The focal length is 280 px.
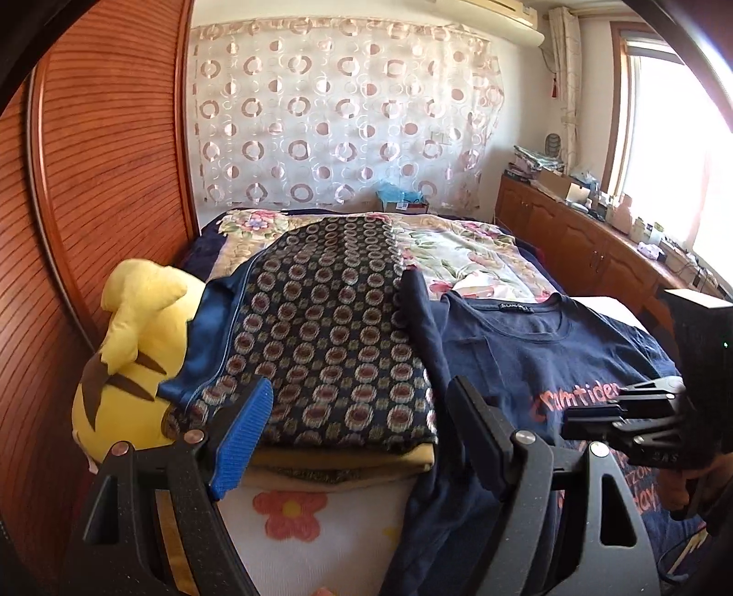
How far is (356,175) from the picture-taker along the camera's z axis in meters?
1.794

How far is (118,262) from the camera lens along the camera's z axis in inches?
21.05

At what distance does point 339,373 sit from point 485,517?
151 millimetres

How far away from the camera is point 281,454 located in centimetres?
14.6

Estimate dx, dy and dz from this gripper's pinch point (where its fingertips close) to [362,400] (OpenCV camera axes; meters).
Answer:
(0.002, 0.018, 0.026)

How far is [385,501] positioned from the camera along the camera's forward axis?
0.542ft

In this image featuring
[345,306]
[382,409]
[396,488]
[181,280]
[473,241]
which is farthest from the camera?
[473,241]

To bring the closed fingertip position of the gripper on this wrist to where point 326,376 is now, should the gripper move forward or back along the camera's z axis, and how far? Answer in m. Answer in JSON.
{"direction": "forward", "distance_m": 0.042}

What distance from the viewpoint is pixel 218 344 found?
185 millimetres

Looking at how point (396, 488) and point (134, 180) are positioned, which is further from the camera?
point (134, 180)

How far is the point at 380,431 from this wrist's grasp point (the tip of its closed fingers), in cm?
3.6

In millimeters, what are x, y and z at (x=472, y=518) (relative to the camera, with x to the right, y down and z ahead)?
(78, 147, 145)

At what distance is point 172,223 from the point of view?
0.836 metres

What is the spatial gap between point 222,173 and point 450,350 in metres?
1.974

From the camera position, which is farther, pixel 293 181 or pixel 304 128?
pixel 293 181

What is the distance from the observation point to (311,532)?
14.3 cm

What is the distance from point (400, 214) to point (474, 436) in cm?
134.2

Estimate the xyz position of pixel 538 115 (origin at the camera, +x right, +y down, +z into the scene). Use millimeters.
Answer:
(1450, -1557, 1534)

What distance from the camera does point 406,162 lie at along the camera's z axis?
5.812 ft

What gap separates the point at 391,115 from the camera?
5.096 ft

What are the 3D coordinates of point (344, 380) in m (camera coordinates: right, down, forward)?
(-0.009, 0.044, 0.170)

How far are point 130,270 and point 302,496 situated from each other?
41.0cm

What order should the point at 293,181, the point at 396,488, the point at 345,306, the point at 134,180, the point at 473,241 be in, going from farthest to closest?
the point at 293,181, the point at 473,241, the point at 134,180, the point at 345,306, the point at 396,488

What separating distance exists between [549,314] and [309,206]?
180.9 cm

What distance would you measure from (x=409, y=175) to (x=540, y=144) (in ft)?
4.044

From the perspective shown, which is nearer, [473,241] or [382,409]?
[382,409]

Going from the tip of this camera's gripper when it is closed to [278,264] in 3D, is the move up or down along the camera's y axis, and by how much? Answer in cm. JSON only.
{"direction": "up", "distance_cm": 7.3}
